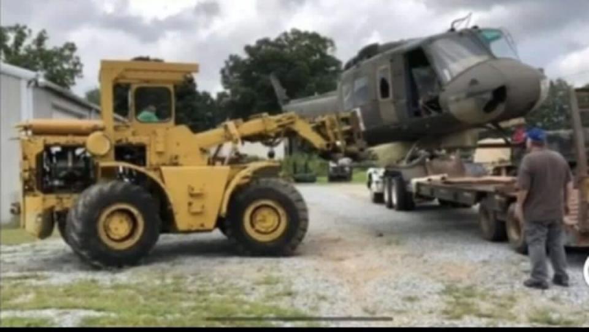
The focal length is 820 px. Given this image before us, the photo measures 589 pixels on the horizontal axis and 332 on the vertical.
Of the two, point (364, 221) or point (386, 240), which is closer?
point (386, 240)

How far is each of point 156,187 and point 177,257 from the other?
72cm

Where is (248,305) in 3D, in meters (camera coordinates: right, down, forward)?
(-0.26, 0.77, 4.55)

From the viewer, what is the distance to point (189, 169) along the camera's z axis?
689 centimetres

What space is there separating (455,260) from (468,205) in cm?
172

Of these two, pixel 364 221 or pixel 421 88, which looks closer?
pixel 421 88

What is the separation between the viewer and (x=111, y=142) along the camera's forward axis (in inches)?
264

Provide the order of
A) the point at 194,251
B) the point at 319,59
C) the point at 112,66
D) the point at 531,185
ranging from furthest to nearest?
1. the point at 194,251
2. the point at 112,66
3. the point at 531,185
4. the point at 319,59

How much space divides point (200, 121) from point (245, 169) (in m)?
1.34

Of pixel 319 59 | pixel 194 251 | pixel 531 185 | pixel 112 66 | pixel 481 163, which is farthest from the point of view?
pixel 481 163

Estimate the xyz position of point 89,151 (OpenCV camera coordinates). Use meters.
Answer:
(-1.67, -0.12, 6.66)

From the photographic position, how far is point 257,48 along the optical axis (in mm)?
3506

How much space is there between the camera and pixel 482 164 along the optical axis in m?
9.52

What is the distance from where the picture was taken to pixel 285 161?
25.2 feet

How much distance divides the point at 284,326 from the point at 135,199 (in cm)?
354

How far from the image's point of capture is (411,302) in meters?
4.41

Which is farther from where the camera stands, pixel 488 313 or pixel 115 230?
pixel 115 230

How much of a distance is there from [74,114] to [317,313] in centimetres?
572

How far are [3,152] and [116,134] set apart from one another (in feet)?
11.7

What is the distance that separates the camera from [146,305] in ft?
15.3

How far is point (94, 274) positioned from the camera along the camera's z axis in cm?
643

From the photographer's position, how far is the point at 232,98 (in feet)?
12.7

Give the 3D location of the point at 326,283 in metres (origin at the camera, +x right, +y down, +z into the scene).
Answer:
(0.21, 0.77, 5.41)
